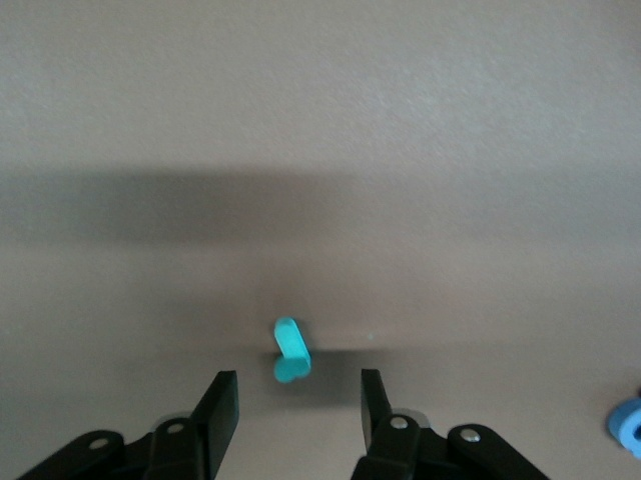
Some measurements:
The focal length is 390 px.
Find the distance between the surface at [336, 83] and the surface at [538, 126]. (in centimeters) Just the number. 8.2
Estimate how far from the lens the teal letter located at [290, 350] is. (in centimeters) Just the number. 16.5
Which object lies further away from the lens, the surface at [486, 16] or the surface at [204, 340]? surface at [204, 340]
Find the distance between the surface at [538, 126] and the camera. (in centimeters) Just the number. 15.4
